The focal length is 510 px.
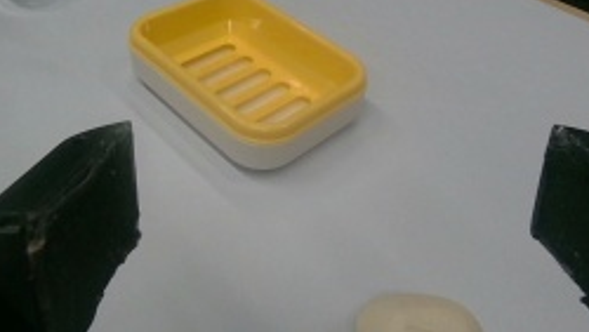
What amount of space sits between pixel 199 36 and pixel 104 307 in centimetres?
18.5

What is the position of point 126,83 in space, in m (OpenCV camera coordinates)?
(-0.106, -0.052, 0.316)

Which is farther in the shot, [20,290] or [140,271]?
[140,271]

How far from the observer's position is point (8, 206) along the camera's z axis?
6.5 centimetres

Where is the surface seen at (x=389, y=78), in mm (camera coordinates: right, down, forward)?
(65, -60, 349)

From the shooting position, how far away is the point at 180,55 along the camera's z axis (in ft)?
1.047

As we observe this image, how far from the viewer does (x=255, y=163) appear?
26.3 centimetres

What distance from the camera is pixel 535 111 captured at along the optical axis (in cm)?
34.2

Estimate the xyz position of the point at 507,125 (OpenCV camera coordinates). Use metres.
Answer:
(0.136, -0.026, 0.328)

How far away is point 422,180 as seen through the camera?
288 mm

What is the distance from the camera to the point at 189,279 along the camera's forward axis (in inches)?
9.09

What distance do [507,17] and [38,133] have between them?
371mm

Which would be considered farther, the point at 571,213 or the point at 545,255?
the point at 545,255

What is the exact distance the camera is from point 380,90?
13.37 inches

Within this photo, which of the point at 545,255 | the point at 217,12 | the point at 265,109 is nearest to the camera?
the point at 545,255

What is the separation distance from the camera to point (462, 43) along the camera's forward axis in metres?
0.391

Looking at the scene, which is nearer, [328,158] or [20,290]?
[20,290]

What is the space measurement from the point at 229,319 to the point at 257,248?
0.122ft

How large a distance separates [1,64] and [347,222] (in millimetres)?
239

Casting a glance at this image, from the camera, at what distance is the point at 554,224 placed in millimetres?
90

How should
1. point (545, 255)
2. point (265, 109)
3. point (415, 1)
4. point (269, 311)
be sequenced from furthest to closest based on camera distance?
point (415, 1), point (265, 109), point (545, 255), point (269, 311)

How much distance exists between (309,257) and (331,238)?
1.6 cm

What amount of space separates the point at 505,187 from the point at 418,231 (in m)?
0.066
